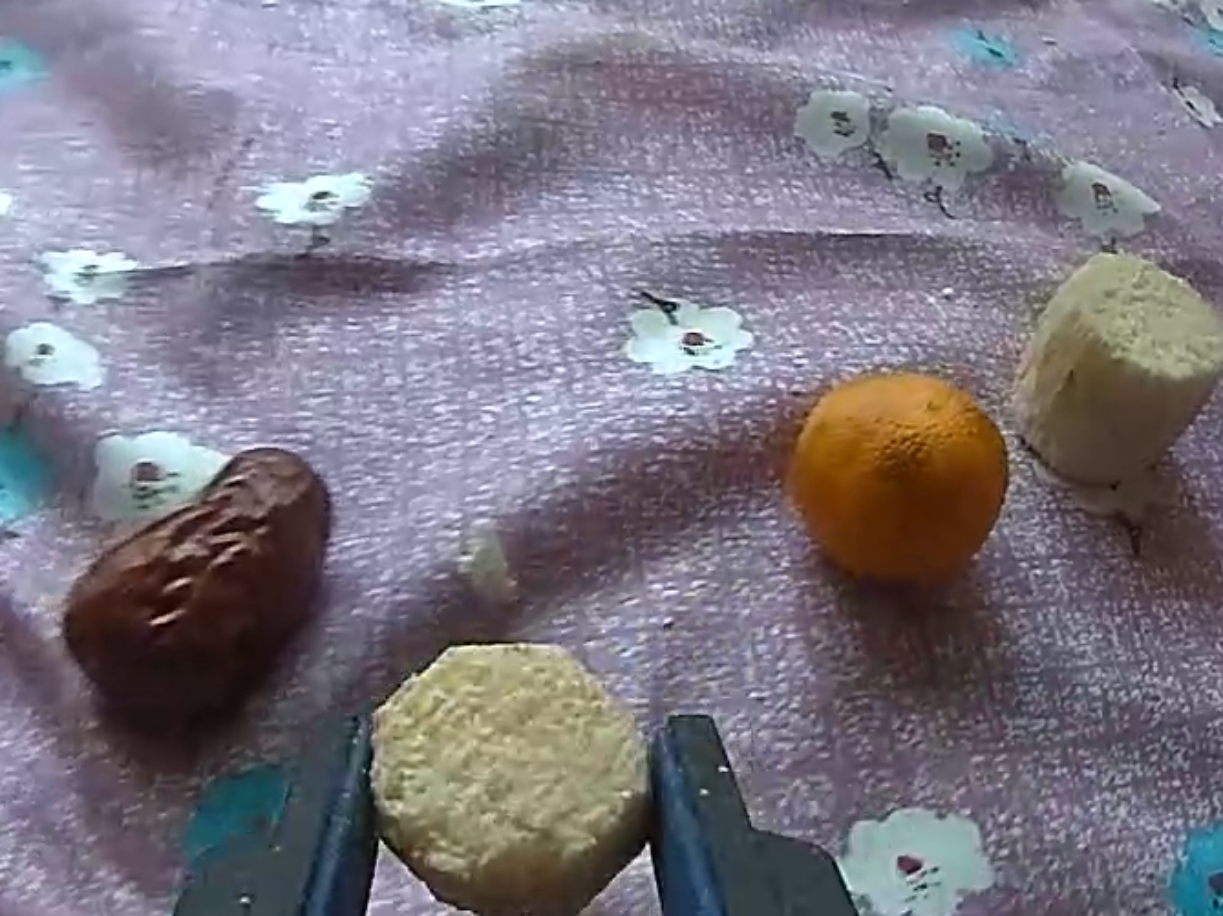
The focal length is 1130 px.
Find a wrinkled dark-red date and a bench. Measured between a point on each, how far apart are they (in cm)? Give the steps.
Wrinkled dark-red date: pixel (200, 585), depth ≈ 14.5 cm
Bench: pixel (333, 99), depth ≈ 24.8 cm
Difference in the image plane ≈ 9.9 cm
Depth difference = 24.8 − 14.5 = 10.3 cm
Total distance = √(difference in the image plane² + depth difference²) = √(9.9² + 10.3²) = 14.3 cm
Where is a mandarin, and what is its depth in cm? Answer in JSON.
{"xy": [898, 476], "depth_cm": 15.7}
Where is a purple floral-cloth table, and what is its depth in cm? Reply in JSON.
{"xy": [518, 99], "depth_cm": 24.1}
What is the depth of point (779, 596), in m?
0.17
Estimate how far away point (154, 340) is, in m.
0.20
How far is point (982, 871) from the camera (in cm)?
14.1
